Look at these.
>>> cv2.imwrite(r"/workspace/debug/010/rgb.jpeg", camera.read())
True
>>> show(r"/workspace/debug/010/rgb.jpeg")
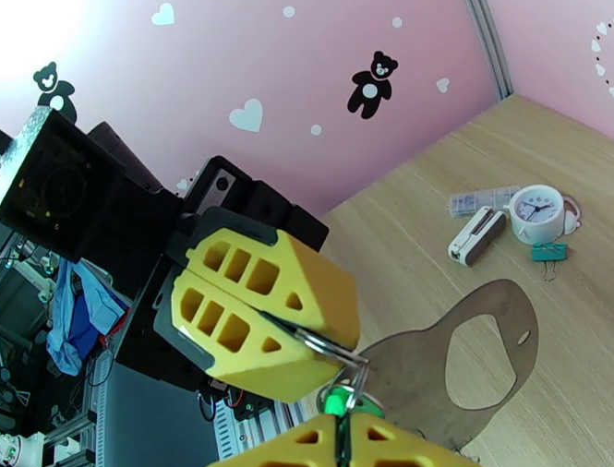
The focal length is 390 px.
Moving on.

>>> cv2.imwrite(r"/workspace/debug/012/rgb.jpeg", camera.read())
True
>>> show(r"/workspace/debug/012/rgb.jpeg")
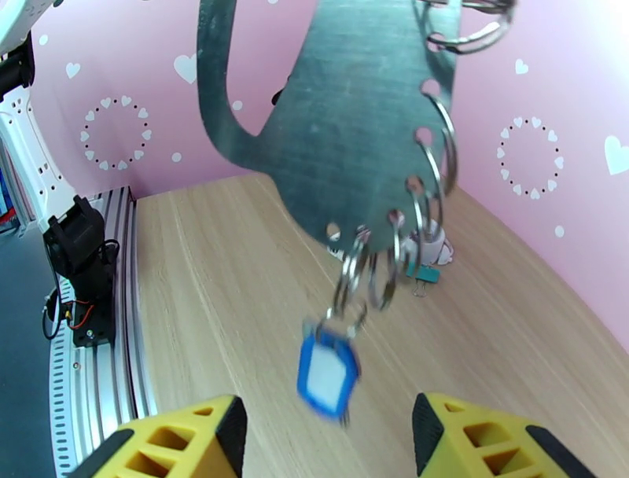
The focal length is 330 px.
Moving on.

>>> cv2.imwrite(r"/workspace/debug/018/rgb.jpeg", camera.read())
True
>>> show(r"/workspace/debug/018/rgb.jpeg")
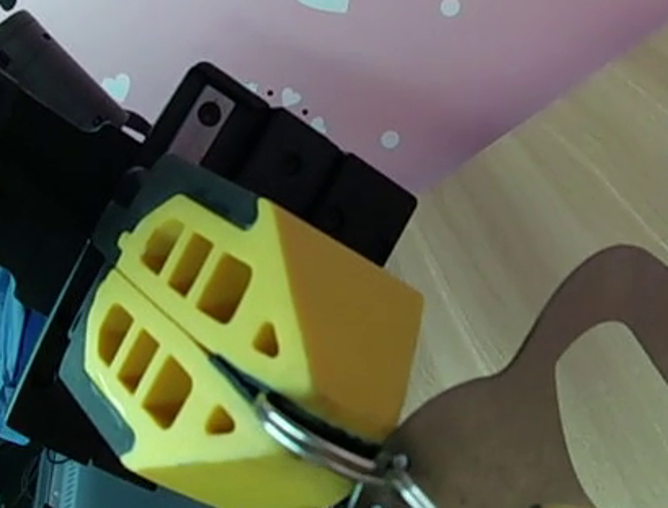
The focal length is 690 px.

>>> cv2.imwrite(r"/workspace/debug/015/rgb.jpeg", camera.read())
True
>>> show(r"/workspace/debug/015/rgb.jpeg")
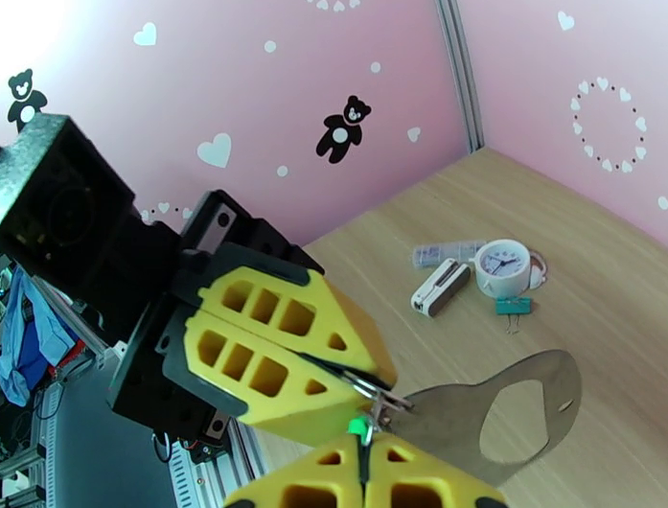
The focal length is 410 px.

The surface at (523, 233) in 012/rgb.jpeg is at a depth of 609 millimeters.
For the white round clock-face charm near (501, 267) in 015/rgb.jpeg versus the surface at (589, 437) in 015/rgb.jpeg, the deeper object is the white round clock-face charm near (501, 267) in 015/rgb.jpeg.
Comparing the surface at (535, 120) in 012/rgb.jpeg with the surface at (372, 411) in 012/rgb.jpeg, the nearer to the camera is the surface at (372, 411) in 012/rgb.jpeg.
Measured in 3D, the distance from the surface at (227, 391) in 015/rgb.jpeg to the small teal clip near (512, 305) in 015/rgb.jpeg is 506 millimeters.
